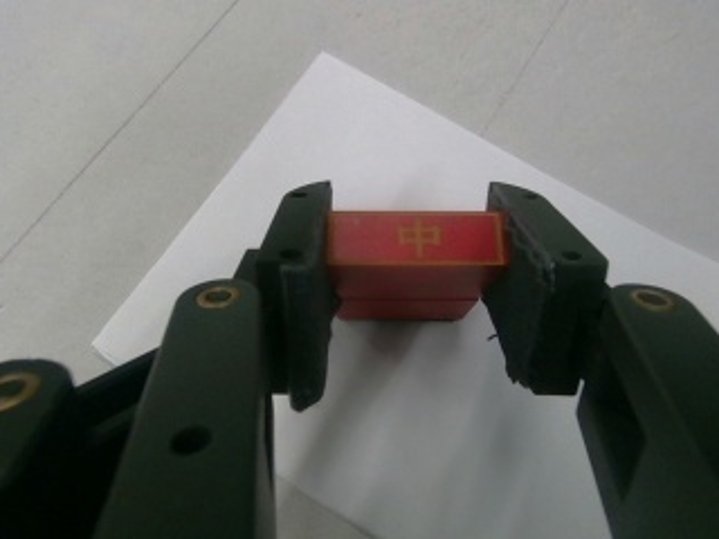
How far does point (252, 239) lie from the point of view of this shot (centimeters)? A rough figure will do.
The depth is 13 centimeters.

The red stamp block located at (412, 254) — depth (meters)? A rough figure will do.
It's about 0.10 meters away.

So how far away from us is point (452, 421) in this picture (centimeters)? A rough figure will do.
It's about 12 centimeters away.

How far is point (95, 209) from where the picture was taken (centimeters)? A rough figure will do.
Depth: 14 centimeters.

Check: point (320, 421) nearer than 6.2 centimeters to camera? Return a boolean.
False

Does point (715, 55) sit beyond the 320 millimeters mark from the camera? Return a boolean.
False

